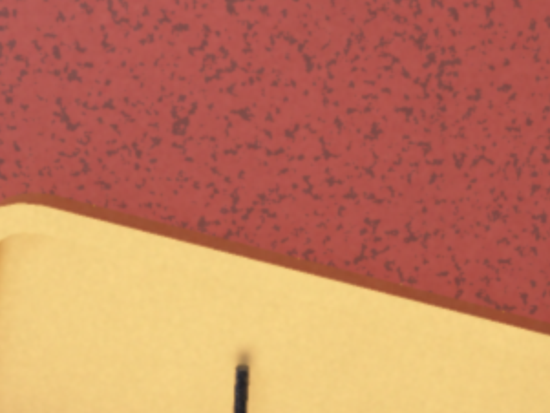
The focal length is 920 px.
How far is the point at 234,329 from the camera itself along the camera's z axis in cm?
24.8

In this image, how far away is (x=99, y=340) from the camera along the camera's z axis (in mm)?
250

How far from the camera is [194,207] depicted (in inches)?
9.53

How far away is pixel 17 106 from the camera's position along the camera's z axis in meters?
0.24

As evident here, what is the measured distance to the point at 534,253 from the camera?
24.2 cm

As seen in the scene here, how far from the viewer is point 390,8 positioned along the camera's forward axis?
8.89 inches

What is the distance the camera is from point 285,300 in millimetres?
245

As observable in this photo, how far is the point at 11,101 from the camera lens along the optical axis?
0.24 metres
